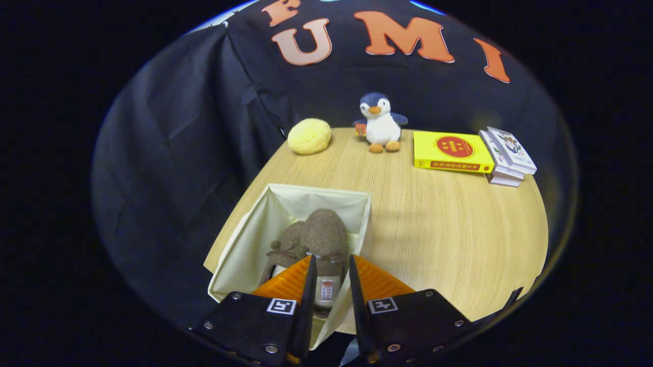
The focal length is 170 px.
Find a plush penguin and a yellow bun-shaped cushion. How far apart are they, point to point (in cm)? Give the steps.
Plush penguin: pixel (380, 124), depth: about 51.1 cm
Yellow bun-shaped cushion: pixel (309, 136), depth: about 56.4 cm
Difference in the image plane: about 24.7 cm
Depth difference = 56.4 - 51.1 = 5.3 cm
Total distance = sqrt(difference in the image plane^2 + depth difference^2) = sqrt(24.7^2 + 5.3^2) = 25.3 cm
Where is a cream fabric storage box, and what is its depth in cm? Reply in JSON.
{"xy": [244, 250], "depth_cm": 24.8}
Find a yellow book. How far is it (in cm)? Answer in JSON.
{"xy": [451, 151], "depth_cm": 41.9}
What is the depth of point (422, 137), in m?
0.52
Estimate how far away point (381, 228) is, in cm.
37.4
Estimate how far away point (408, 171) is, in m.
0.47
